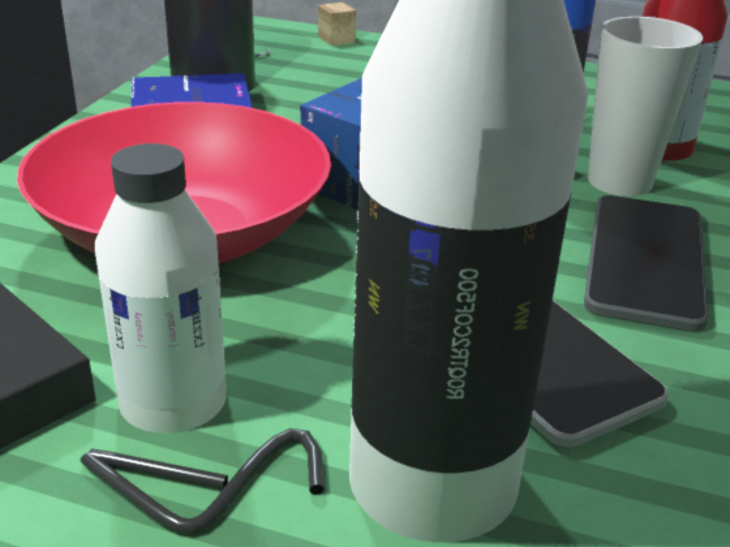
The direct distance between the cup located at (638, 99) and the bowl located at (220, 169) works out to 28.2 centimetres.
The estimated depth of the surface at (669, 207) from the camera is 62.0 centimetres.
As for the bowl located at (220, 169) and the surface at (587, 353), the farther away is the bowl located at (220, 169).
The range from the camera to the cup located at (638, 99) is 60.5 centimetres.
